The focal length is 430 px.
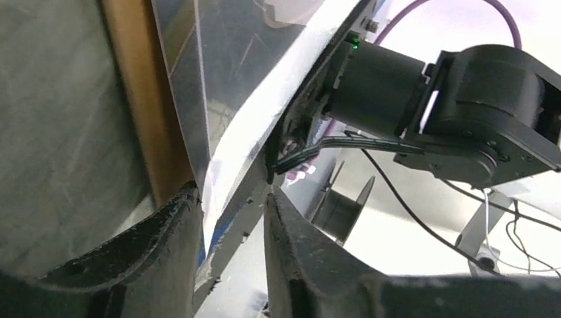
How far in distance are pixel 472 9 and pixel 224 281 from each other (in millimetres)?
453

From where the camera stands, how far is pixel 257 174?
0.26 metres

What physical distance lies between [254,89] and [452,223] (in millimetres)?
814

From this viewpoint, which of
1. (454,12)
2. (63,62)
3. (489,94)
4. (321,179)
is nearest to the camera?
(63,62)

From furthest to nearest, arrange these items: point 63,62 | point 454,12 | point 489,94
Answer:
point 454,12 → point 489,94 → point 63,62

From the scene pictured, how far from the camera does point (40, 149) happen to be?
0.292 ft

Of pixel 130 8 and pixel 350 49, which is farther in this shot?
pixel 350 49

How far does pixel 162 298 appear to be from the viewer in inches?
3.11

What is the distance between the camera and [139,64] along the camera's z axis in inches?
4.11

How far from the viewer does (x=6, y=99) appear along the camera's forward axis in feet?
0.25

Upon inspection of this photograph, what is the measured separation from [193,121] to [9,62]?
0.07 metres

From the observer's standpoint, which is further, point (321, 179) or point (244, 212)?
point (321, 179)

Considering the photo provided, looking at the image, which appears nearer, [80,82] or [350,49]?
[80,82]

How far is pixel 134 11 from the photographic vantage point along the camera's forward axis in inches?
3.71

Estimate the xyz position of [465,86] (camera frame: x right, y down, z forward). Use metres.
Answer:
(0.115, -0.045, 0.275)

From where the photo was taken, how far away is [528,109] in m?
0.27

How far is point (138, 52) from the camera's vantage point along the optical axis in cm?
10.2

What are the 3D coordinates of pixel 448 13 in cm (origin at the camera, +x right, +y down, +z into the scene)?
(21.3, -18.6, 55.6)

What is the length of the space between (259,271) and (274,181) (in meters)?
0.18

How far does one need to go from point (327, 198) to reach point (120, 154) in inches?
27.59

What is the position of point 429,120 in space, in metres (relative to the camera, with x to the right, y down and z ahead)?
(0.095, -0.025, 0.282)

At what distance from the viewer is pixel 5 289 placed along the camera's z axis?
34 millimetres
